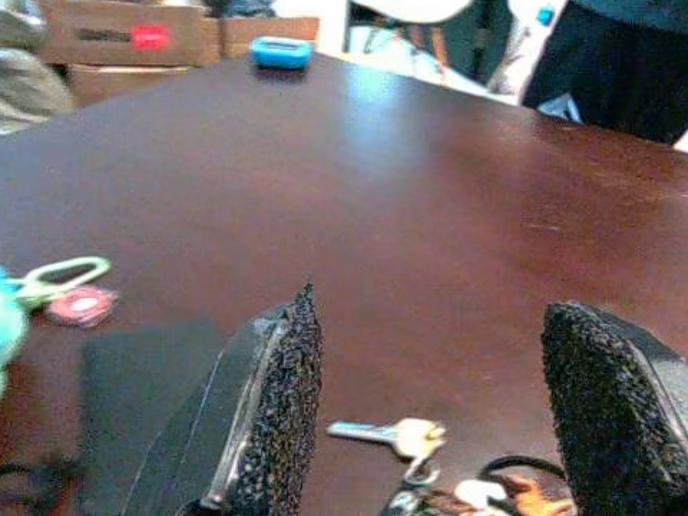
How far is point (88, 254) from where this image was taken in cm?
35.7

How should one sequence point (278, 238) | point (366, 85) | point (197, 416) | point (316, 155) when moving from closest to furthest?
point (197, 416) → point (278, 238) → point (316, 155) → point (366, 85)

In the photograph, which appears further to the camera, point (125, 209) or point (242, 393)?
point (125, 209)

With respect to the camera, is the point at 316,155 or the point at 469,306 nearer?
the point at 469,306

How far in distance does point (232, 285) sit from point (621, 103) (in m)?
0.769

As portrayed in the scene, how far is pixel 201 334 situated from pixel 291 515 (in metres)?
0.226

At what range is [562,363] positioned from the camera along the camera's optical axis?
10.1 centimetres

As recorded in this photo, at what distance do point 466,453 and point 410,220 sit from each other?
0.201m

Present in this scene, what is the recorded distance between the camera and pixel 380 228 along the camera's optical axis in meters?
0.401

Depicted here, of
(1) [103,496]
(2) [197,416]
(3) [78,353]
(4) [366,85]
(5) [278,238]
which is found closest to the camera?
(2) [197,416]

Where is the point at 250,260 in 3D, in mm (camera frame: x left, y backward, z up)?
(57, -362, -1)

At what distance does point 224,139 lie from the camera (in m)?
0.513

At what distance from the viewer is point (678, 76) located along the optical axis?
84.7cm

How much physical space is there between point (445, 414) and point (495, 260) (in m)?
0.141

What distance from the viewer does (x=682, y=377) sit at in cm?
7.6

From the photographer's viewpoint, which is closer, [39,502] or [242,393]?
[242,393]

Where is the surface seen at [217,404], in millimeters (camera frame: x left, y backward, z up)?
(17, -78, -19)

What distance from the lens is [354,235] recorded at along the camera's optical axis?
39.3cm

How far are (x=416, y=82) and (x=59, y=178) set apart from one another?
0.451 m

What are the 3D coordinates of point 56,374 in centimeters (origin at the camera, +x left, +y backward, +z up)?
(13.5, -28.2, -5.5)

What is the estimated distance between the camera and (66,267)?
344 mm

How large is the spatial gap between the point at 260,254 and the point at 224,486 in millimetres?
303

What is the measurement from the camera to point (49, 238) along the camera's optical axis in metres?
0.370
